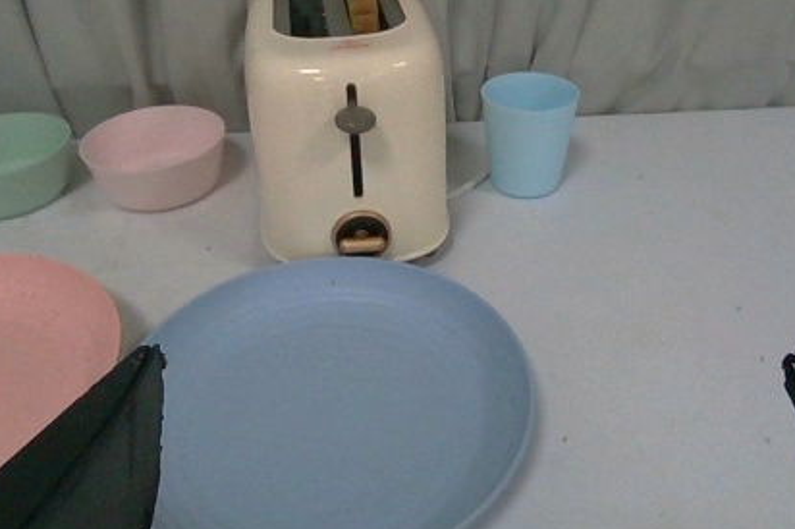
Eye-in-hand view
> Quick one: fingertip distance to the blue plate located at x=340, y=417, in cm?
The blue plate located at x=340, y=417 is 35.1 centimetres away.
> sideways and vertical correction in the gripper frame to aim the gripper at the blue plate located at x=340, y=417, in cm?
Go 3.4 centimetres left and 26.3 centimetres down.
